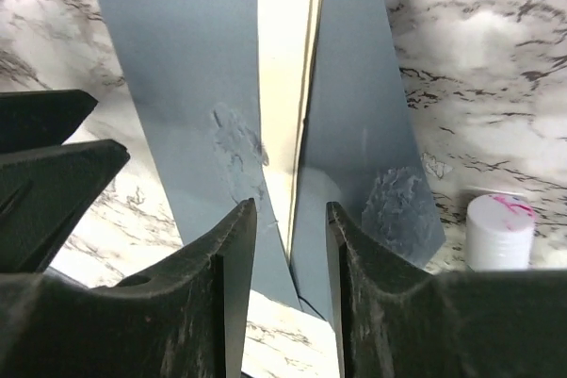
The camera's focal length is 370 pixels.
the white cap side-to-side offset	Right by 7 cm.
